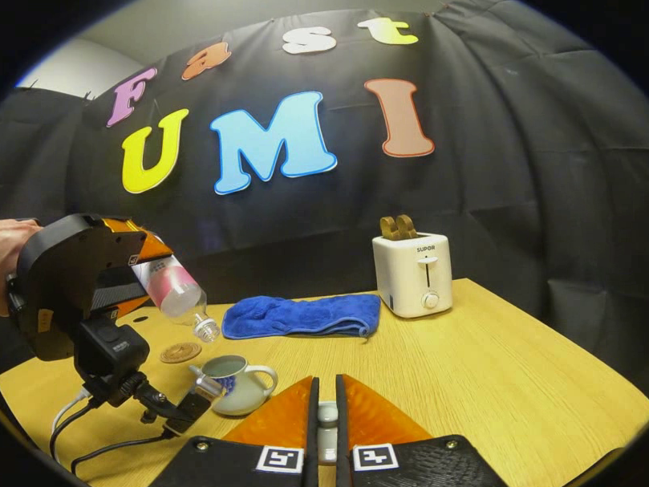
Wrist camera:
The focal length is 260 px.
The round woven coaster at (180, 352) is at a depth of 394 millimeters.
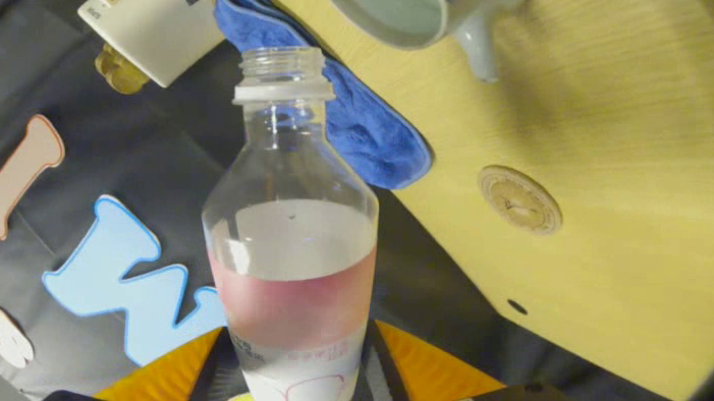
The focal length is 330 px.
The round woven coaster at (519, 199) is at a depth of 321 millimeters.
